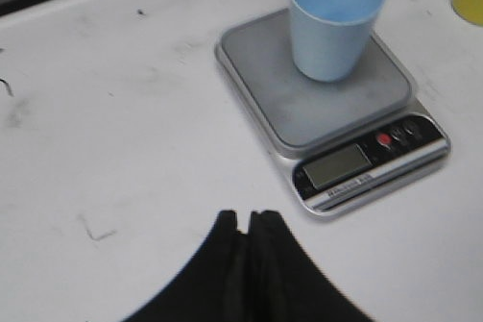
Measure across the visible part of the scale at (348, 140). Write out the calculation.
Actual size: about 14.5 cm
Edge pixels: (263, 138), (399, 62)
Size in the image = sqrt((399 - 263)^2 + (138 - 62)^2) = 156 px
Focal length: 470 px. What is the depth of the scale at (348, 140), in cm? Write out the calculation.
Distance from the camera = focal length * actual size / size in the image = 470 * 14.5 / 156 = 43.7 cm
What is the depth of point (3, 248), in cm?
37.8
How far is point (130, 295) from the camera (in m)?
0.360
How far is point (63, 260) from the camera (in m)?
0.374
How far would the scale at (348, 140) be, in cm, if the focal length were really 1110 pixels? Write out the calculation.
Distance from the camera = focal length * actual size / size in the image = 1110 * 14.5 / 156 = 103.2 cm
